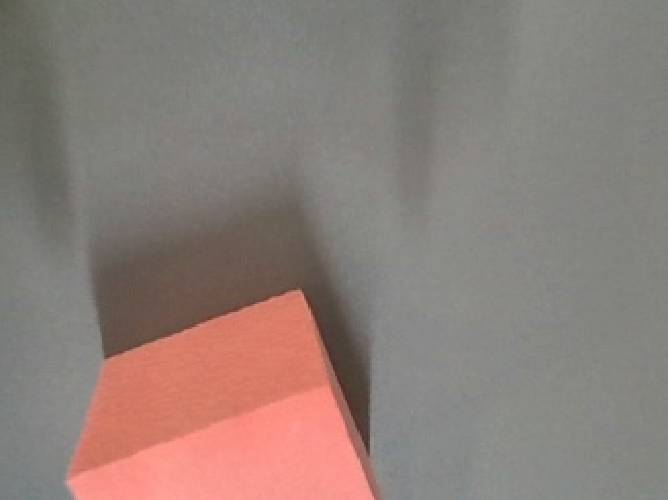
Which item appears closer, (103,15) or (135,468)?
(135,468)

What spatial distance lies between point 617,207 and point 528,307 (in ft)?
0.126

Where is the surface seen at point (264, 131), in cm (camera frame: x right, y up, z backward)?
(-1.8, 3.1, -20.7)

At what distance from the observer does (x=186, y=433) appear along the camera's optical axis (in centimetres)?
16.8

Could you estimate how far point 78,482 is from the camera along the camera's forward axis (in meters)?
0.168

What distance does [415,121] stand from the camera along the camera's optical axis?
21.1 cm

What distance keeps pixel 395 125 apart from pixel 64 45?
86 millimetres

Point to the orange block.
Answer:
[244, 490]

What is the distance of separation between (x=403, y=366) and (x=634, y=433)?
0.081 metres

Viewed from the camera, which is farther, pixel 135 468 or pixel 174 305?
pixel 174 305

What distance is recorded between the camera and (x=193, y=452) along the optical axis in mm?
168

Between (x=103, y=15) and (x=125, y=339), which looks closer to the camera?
(x=103, y=15)

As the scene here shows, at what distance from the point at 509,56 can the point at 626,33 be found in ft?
0.106

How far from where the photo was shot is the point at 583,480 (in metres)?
0.255

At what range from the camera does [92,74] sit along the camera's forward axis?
19.7 centimetres

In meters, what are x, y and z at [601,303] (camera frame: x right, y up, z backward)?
(0.079, -0.016, -0.235)

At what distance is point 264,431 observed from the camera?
16.8cm

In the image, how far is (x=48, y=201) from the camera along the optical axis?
0.206 metres
